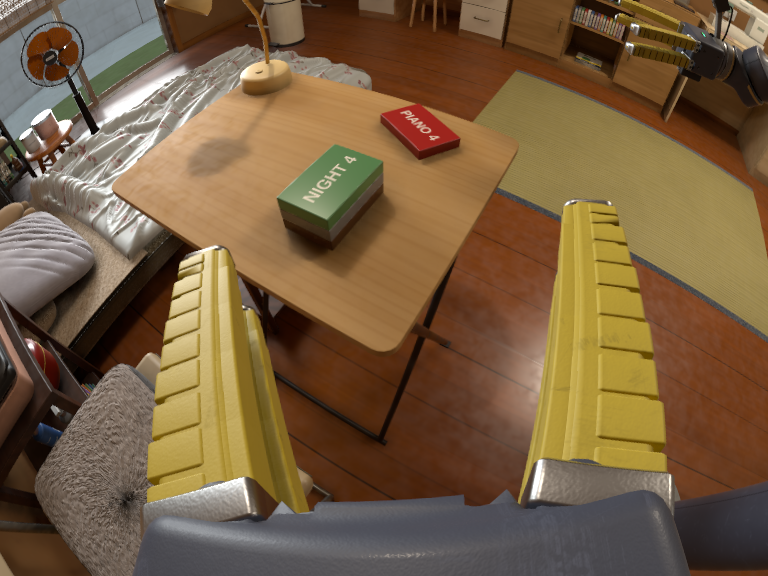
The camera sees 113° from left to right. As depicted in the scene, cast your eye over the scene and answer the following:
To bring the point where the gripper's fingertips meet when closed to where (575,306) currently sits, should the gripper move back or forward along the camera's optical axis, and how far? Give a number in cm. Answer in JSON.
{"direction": "back", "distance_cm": 6.2}

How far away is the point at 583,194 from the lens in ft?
4.84

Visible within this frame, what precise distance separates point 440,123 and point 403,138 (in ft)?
0.21

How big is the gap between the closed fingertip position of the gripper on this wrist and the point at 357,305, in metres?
0.24

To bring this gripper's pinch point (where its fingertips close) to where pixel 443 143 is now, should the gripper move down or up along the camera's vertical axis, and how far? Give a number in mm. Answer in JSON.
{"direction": "up", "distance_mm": 190}

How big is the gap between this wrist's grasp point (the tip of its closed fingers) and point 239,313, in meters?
0.06

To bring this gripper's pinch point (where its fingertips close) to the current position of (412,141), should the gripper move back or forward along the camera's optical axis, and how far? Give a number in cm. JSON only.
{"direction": "forward", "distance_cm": 35.6}

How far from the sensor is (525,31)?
2.08 m

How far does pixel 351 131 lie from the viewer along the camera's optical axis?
21.41 inches

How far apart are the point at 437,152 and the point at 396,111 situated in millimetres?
103

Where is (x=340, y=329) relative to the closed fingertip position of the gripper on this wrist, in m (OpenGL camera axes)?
(-0.047, -0.048, -0.225)

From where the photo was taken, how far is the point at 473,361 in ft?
3.58

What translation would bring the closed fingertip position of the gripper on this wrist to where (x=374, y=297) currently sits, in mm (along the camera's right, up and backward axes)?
(-15, -18, -244)

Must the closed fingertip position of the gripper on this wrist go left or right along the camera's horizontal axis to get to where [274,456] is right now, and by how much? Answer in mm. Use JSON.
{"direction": "left", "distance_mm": 36}

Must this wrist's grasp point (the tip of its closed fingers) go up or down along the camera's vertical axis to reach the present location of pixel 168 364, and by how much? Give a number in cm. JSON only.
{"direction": "down", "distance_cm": 2.8}

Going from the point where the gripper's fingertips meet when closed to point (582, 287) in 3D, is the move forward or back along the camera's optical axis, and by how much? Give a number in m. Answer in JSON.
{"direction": "back", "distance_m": 0.059}

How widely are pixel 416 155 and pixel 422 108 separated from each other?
10.8 cm

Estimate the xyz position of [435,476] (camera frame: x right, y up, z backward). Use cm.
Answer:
(13.3, -48.7, -91.7)

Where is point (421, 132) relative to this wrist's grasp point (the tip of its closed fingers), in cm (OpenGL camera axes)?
(4.7, 21.1, -36.8)

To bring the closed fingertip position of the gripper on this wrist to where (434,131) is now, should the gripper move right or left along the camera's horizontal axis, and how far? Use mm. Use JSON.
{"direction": "right", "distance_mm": 66}
